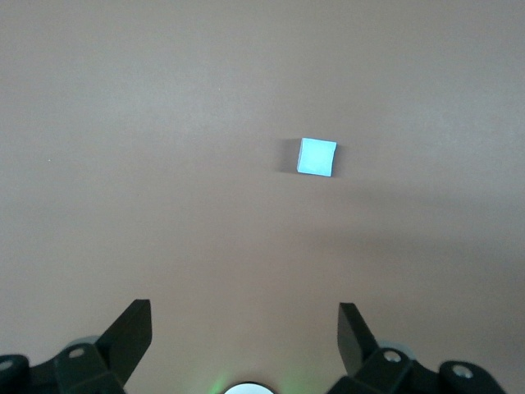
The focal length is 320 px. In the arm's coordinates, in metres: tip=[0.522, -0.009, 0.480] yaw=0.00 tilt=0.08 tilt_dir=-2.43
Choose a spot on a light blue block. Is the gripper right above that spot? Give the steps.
Light blue block: at (316, 153)
Going straight down, the gripper lands at: (273, 198)
Offset right in the picture ≈ 0.079 m
Offset up in the picture ≈ 0.086 m
Picture right, in the arm's axes = (cos(yaw), sin(yaw)) = (cos(0.00), sin(0.00)) = (1.000, 0.000)
Picture up, in the arm's axes = (-sin(yaw), cos(yaw)) = (0.000, 1.000)
Move = offset right × picture right + offset up × picture up = 0.079 × (1.000, 0.000) + 0.086 × (0.000, 1.000) = (0.079, 0.086) m
Goal = tip + move = (0.522, -0.009) + (0.079, 0.086) = (0.601, 0.077) m
Distance to move = √(0.079² + 0.086²) = 0.117 m
Lined up (within 0.02 m)? 0.117 ≥ 0.02, so no
